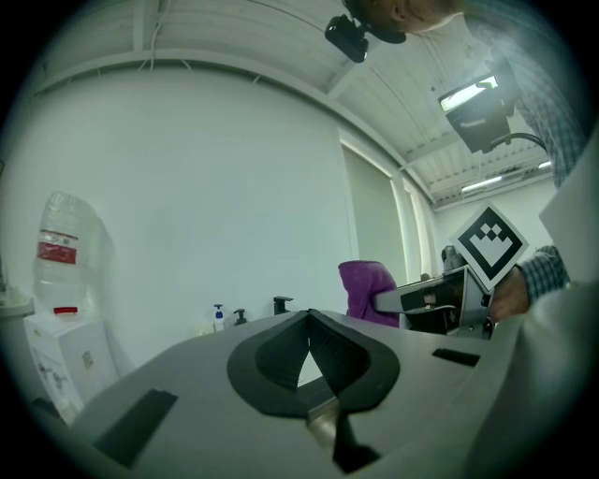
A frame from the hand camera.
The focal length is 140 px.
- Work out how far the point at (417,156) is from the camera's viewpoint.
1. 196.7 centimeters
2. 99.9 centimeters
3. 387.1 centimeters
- 1
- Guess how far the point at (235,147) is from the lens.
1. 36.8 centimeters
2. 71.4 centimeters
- 2
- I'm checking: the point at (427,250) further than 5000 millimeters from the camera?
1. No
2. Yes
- 1
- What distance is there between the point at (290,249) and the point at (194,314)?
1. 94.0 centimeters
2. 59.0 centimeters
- 2
